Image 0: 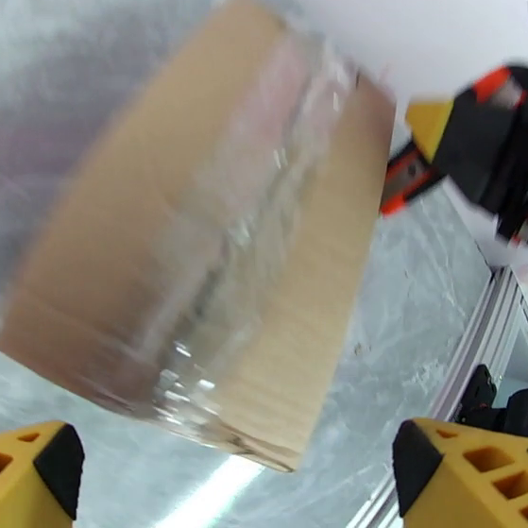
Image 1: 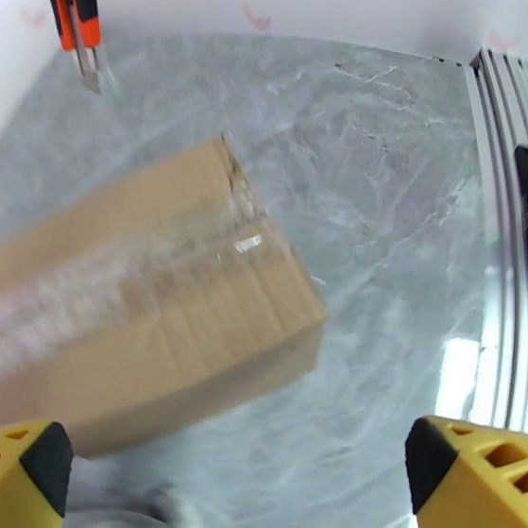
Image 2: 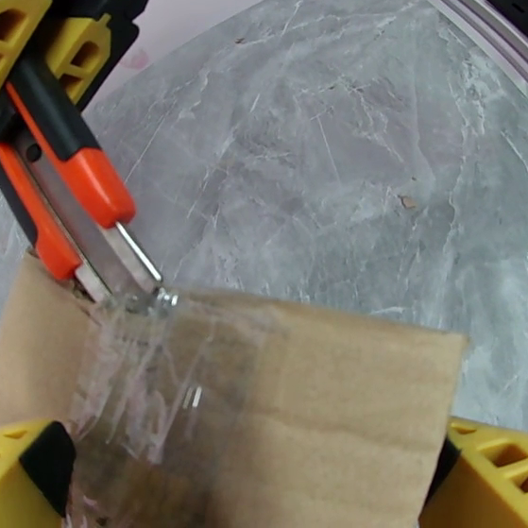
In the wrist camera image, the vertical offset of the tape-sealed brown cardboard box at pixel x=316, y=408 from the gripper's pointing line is 27 millimetres up.
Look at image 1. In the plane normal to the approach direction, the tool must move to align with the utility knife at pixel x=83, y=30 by 99 millimetres left and 112 millimetres up.
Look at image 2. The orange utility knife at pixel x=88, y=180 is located 76 millimetres from the end effector's fingertips.
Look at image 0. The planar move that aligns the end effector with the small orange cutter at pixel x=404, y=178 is 99 millimetres right and 19 millimetres up.
